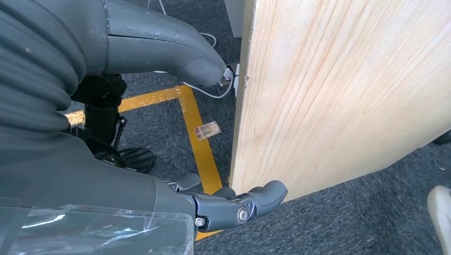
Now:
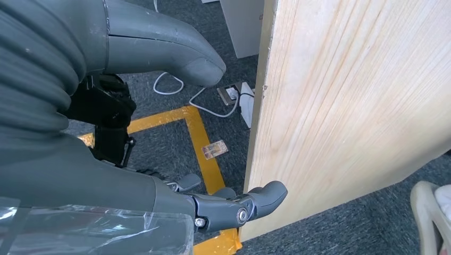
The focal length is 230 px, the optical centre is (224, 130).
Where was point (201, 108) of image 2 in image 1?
[195, 88]
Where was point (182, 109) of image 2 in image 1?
[176, 88]
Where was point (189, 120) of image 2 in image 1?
[183, 100]
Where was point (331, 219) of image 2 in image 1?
[316, 201]
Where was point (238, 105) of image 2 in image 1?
[232, 87]
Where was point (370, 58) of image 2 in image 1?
[355, 52]
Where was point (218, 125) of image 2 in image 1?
[211, 106]
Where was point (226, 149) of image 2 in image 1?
[218, 130]
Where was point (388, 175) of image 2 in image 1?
[374, 162]
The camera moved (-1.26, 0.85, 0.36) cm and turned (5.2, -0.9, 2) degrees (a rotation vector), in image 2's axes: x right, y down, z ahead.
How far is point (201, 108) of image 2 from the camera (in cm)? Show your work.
Match in image 1: (195, 88)
Lens distortion: small
Corrected for the turn = (195, 88) rotated by (-5.2, 0.9, -2) degrees = (198, 110)
Shift in x = 198 - 201 = -3 px, too small to triangulate
Depth by eye: about 94.3 cm
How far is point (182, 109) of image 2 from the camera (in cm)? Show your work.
Match in image 1: (176, 88)
Lens distortion: small
Corrected for the turn = (176, 88) rotated by (-5.2, 0.9, -2) degrees = (179, 111)
Shift in x = 179 - 182 = -3 px, too small to triangulate
Depth by eye: about 93.9 cm
